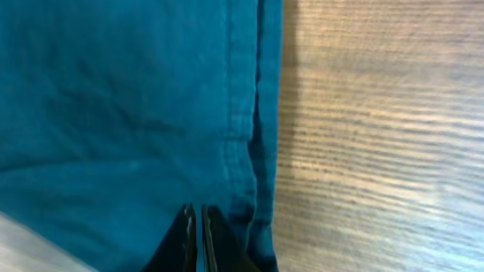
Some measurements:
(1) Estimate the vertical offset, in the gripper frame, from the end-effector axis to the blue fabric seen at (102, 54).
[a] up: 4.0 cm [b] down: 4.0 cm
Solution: a
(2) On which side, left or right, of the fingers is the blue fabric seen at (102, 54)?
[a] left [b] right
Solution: a
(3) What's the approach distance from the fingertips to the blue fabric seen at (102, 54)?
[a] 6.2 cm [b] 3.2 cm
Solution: a
